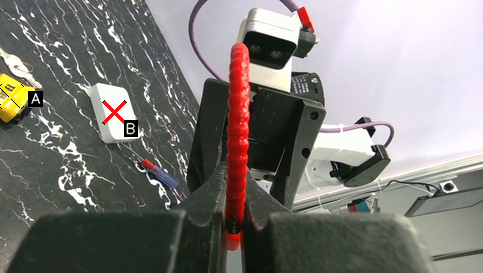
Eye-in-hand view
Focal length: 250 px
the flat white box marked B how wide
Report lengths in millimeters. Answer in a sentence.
The flat white box marked B is roughly 71 millimetres across.
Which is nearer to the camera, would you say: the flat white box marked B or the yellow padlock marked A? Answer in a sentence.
When the flat white box marked B and the yellow padlock marked A are compared by distance to the camera, the closer is the yellow padlock.
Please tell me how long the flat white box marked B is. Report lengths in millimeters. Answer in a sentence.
The actual length of the flat white box marked B is close to 107 millimetres.
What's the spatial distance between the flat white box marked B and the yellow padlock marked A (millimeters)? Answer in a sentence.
From the flat white box marked B to the yellow padlock marked A it is 155 millimetres.
